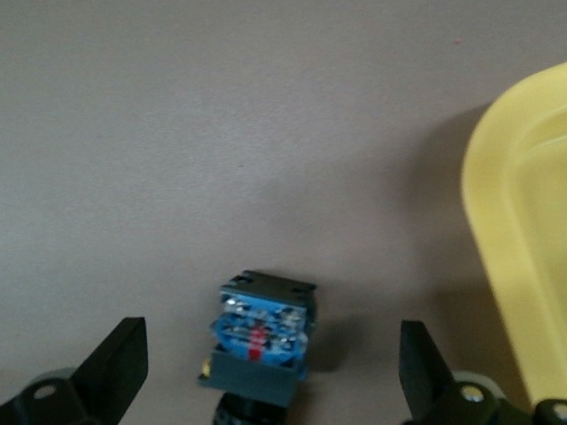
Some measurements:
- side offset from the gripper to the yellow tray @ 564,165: right: 0.110 metres
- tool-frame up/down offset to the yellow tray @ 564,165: up: 0.062 metres
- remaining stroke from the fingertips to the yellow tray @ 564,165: 0.007 metres
